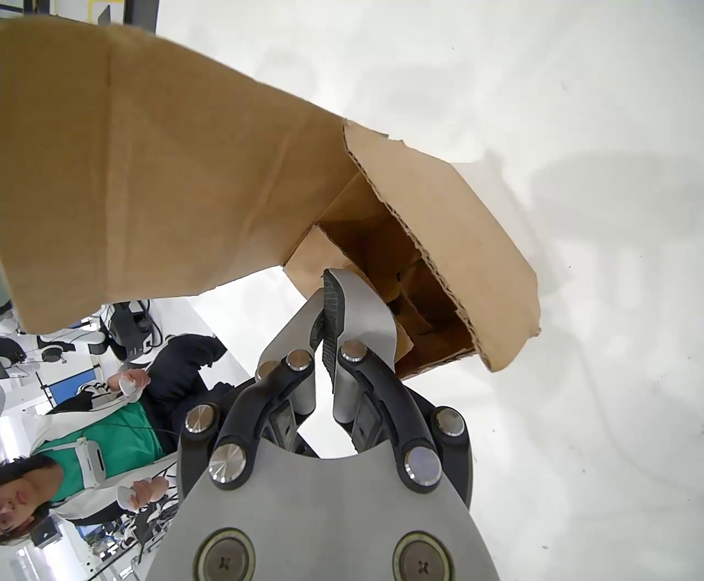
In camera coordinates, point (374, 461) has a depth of 5.8 centimeters.
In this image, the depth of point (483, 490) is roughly 18.8 centimeters.
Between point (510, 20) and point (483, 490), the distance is 29.7 centimeters.
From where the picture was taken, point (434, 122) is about 14.8 centimeters away.
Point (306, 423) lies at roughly 30.6 centimeters from the camera.
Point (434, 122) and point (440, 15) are 5.5 centimeters apart.
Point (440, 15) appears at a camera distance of 13.0 centimeters.
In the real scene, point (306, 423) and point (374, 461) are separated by 28.1 centimeters, point to point.
